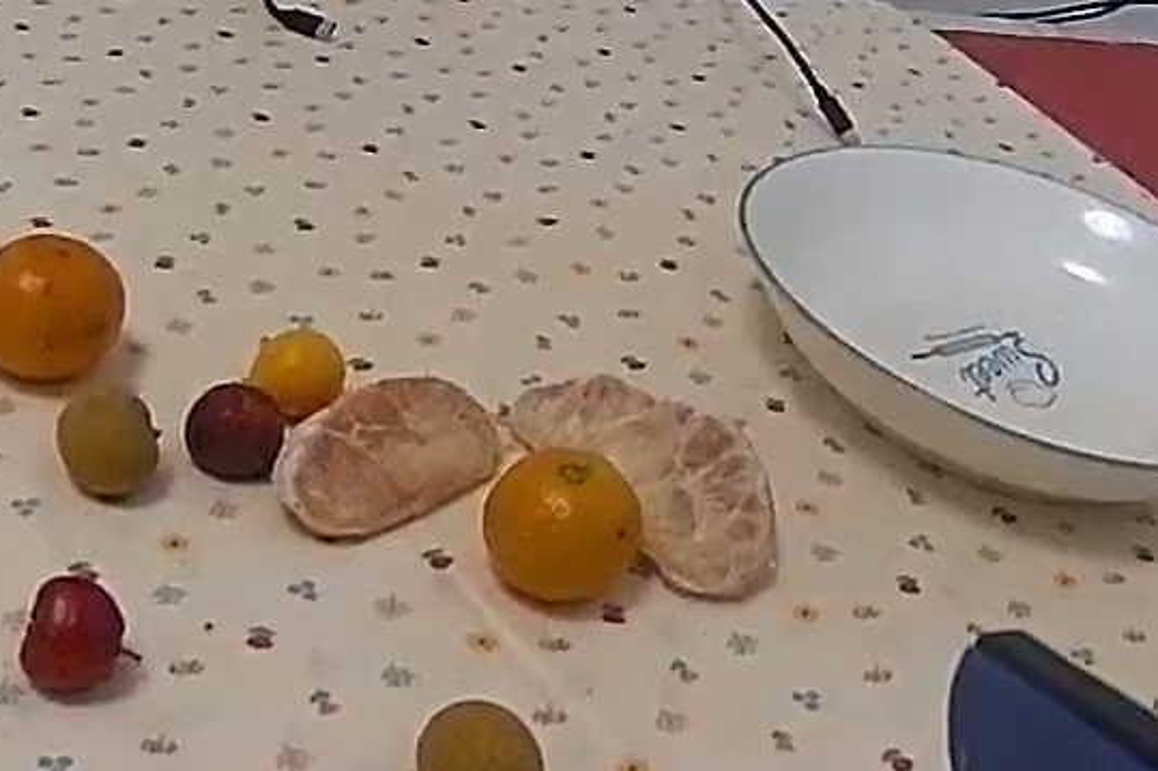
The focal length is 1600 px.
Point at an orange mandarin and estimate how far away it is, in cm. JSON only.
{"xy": [563, 525], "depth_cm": 38.2}
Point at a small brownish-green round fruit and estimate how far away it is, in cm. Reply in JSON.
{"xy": [478, 761], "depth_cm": 31.9}
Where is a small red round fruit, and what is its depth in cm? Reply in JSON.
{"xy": [76, 632], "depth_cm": 33.3}
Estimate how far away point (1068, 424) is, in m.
0.503
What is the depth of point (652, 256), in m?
0.572
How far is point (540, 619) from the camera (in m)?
0.390
